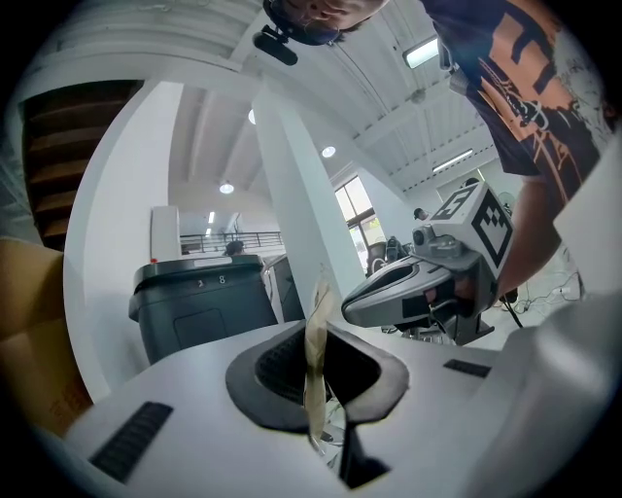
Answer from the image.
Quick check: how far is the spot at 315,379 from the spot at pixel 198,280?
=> approx 51.0cm
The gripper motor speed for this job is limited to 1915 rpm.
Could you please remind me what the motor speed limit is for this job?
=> 1915 rpm
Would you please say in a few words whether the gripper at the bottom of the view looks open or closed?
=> Mostly closed, around a thin item
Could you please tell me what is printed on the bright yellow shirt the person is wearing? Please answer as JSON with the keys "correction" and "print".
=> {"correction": "The shirt is not bright yellow; it is dark.", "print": "A large orange graphic with dark markings"}
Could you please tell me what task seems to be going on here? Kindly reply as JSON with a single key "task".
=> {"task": "A person seems to be using a hand-held gripper to handle a thin, beige, flat item."}
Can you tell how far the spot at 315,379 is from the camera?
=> About 8.1cm from the camera.
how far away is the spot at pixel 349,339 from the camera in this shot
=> It's roughly 7.3cm from the lens.
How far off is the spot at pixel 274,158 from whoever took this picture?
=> Looks like 66.4cm.
